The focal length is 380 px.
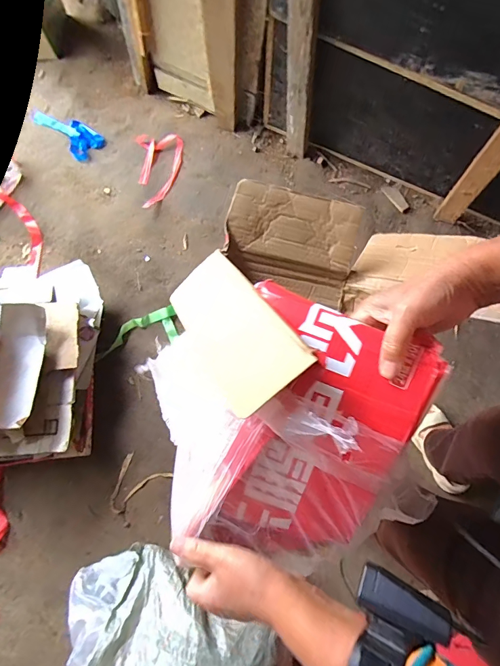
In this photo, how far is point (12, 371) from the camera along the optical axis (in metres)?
0.939

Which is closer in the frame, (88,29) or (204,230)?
(204,230)

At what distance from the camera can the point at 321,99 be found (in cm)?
112.7

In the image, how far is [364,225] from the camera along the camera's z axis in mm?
1286

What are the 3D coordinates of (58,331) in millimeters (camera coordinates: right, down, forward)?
(-517, -3, 1027)

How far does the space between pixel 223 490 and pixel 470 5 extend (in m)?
0.994

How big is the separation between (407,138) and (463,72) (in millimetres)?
242

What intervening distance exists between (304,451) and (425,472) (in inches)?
36.01

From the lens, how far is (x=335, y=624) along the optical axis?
30.9 centimetres

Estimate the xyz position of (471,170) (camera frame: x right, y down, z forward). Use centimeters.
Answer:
(59.2, -43.5, 101.5)

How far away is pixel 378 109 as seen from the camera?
1065 mm

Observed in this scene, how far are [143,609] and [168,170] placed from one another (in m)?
1.288

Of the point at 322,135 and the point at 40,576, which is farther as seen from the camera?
the point at 322,135

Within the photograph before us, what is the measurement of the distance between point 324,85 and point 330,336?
3.325 feet

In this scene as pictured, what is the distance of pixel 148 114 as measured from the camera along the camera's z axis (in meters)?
1.399

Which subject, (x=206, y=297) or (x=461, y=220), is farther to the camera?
(x=461, y=220)

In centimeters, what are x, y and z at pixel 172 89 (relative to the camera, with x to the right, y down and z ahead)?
(-27.8, -87.5, 136.1)

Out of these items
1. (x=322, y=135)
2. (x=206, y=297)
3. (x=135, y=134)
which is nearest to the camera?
(x=206, y=297)

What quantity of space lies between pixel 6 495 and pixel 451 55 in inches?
61.13

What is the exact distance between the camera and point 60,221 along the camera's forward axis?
1.288m

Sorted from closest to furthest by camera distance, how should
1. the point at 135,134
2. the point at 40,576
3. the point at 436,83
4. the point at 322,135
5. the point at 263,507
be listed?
the point at 263,507, the point at 436,83, the point at 40,576, the point at 322,135, the point at 135,134

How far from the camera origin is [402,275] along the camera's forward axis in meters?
0.512

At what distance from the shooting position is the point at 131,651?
82.8 centimetres
